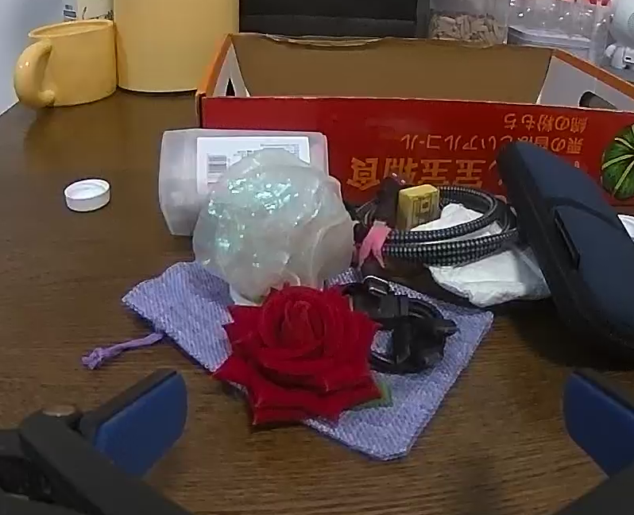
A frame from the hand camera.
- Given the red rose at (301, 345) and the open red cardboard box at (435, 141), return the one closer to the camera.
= red rose
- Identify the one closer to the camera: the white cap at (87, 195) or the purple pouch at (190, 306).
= purple pouch
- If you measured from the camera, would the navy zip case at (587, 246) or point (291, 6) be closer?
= navy zip case at (587, 246)
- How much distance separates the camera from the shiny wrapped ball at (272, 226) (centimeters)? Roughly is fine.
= 23
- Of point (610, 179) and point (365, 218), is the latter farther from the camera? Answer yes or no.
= no
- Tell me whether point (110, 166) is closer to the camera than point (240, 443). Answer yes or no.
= no
